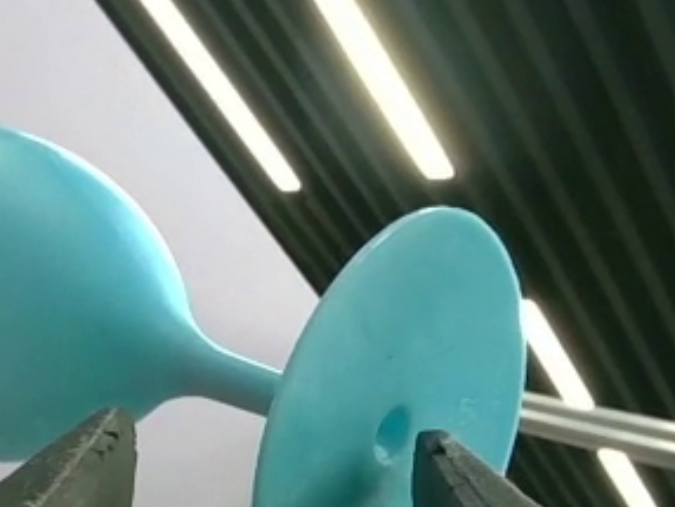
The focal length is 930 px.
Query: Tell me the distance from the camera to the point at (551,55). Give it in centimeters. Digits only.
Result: 213
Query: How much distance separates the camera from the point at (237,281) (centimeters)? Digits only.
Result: 98
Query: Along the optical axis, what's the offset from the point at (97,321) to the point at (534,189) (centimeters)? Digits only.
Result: 237
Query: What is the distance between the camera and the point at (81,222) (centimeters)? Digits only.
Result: 19
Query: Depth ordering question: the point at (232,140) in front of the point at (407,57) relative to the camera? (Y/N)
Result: N.
